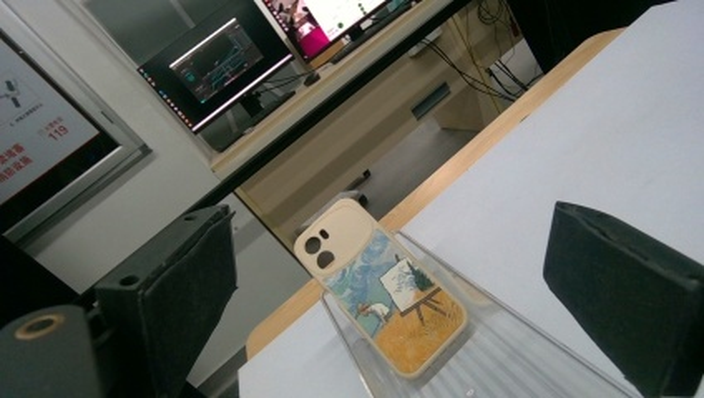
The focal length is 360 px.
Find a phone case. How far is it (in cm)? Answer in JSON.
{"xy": [404, 310], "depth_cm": 30.9}
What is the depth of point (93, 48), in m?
1.152
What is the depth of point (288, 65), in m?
1.941
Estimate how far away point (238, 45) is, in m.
1.672
